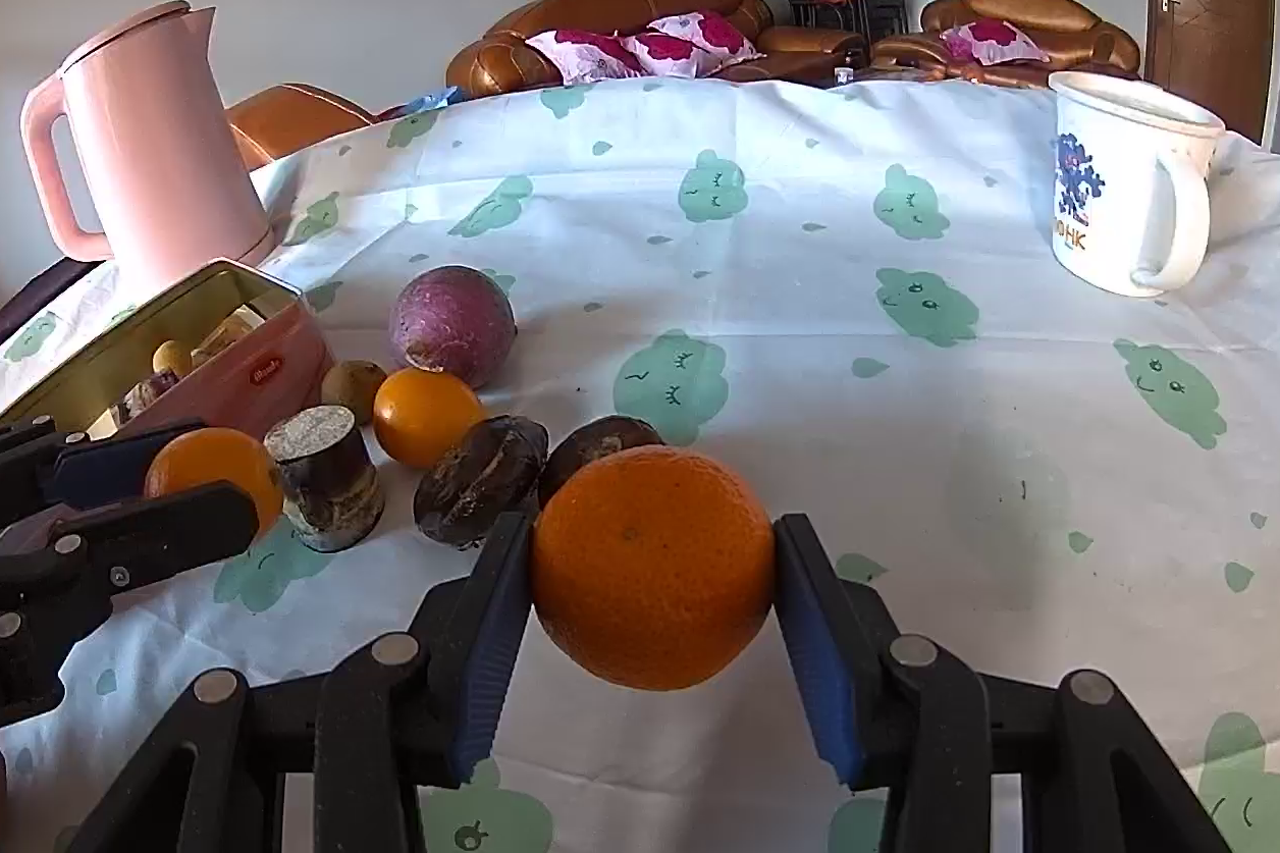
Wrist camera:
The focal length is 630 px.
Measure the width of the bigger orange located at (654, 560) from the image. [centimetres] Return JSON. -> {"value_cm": 4.3}
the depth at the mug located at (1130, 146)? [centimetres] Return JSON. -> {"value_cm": 20.6}
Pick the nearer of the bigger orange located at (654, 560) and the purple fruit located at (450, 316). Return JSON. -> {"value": "bigger orange"}
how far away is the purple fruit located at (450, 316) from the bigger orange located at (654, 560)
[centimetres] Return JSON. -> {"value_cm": 15.1}
